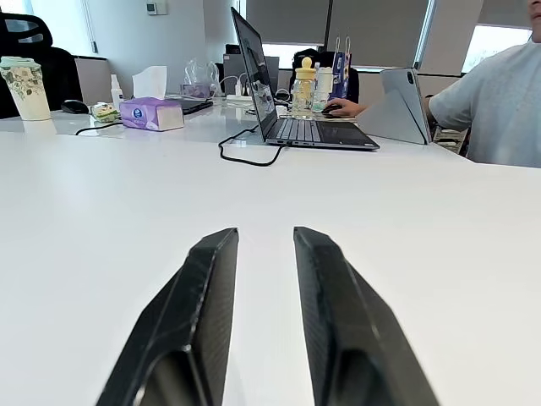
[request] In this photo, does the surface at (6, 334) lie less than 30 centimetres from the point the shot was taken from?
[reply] Yes
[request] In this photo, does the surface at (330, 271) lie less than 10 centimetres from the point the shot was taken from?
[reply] Yes
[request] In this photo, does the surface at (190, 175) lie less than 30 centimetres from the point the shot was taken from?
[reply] No
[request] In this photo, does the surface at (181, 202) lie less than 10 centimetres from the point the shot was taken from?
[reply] No
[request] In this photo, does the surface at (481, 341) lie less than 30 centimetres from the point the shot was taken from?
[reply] Yes
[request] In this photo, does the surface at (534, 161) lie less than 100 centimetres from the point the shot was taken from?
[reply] Yes
